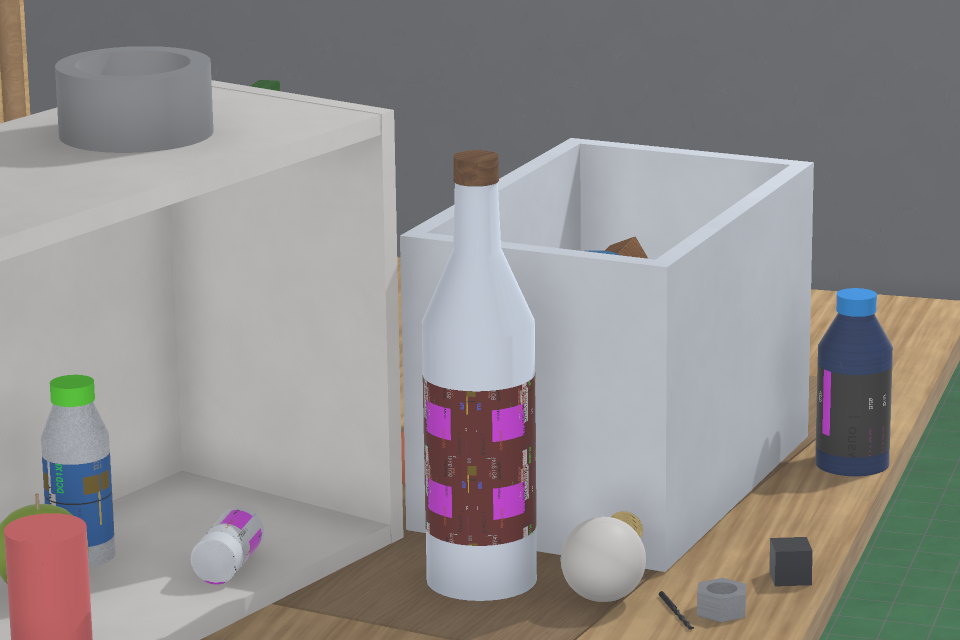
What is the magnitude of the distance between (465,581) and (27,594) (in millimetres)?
313

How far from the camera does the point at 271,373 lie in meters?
2.17

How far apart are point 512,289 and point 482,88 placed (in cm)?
286.9

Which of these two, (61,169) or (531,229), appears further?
(531,229)

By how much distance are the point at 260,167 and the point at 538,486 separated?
323 millimetres

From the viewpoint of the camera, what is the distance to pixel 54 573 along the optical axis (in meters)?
1.88

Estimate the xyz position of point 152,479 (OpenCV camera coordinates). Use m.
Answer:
(-0.242, 0.118, 2.218)

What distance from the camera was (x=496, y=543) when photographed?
202.5 centimetres

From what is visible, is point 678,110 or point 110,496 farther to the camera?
point 678,110

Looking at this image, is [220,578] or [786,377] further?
[786,377]

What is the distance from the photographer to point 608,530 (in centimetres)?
200.9

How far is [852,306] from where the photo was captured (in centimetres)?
223.3

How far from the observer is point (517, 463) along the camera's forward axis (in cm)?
201.6

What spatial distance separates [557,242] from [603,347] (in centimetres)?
27.9

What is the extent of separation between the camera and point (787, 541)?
6.786ft

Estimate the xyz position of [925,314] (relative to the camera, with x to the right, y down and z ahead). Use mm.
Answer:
(391, -5, 2640)

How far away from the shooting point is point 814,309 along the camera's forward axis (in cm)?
265.8
